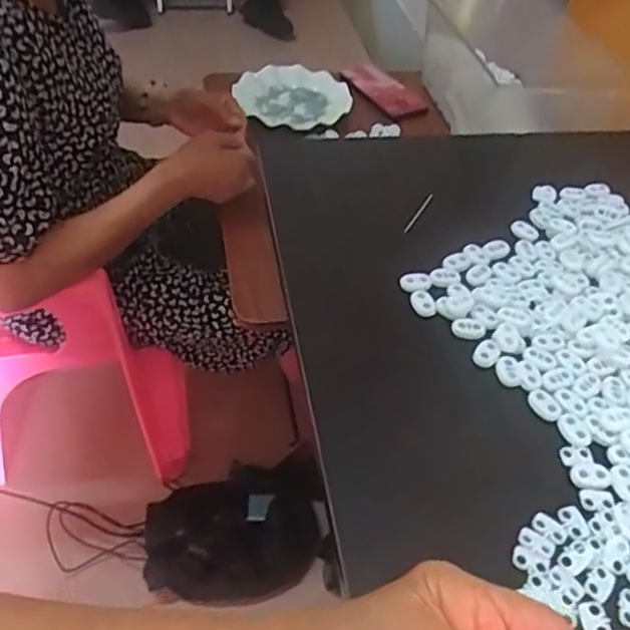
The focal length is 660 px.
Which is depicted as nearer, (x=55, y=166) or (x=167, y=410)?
(x=55, y=166)

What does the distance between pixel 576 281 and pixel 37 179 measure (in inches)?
21.80

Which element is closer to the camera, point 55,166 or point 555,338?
point 555,338

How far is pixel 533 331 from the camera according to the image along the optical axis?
17.61 inches

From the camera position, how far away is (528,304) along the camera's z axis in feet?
1.537

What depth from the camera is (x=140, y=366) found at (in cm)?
101.8

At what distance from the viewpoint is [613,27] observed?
1220 mm

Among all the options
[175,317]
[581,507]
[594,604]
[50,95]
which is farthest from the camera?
[175,317]

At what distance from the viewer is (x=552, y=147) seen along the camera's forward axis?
68.6cm

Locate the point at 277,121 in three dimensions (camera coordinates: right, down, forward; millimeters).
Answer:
(-61, -311, 1057)

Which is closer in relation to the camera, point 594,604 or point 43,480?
point 594,604

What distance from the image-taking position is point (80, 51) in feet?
2.754

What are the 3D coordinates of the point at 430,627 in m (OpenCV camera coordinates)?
(0.040, 0.107, 0.226)

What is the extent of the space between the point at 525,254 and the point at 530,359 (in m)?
0.111

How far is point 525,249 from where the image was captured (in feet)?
1.684

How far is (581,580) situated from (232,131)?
721 mm

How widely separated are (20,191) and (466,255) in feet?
1.551

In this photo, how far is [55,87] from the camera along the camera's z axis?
0.771 metres

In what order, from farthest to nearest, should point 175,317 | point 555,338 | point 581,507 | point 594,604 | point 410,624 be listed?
point 175,317
point 555,338
point 581,507
point 594,604
point 410,624

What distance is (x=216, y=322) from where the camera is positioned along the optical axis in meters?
0.930

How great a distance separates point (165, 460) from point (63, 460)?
0.583ft

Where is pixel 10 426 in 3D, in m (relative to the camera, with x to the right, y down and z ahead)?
(-0.516, 0.190, 1.114)

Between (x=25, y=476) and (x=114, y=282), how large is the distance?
0.484 m
